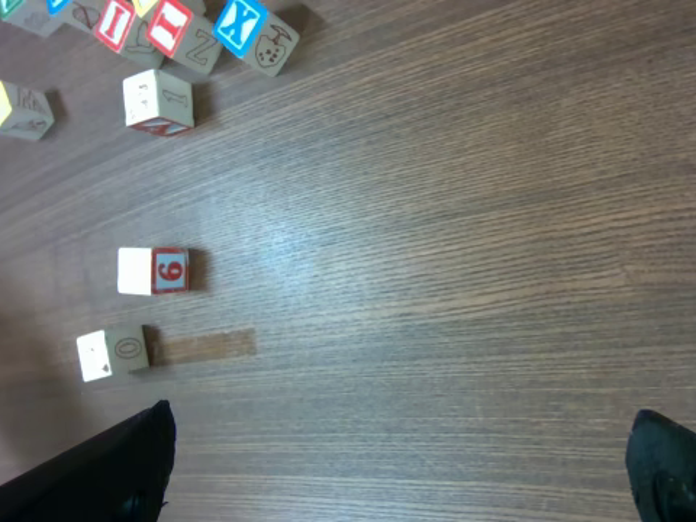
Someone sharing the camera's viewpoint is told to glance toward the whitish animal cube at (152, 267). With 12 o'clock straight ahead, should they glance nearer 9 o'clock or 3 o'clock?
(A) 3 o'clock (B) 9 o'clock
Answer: B
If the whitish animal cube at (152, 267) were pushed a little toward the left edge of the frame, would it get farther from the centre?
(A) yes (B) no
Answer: A
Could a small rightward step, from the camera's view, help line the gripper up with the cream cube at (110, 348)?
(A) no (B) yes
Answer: A
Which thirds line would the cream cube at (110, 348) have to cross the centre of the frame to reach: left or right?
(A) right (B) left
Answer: A
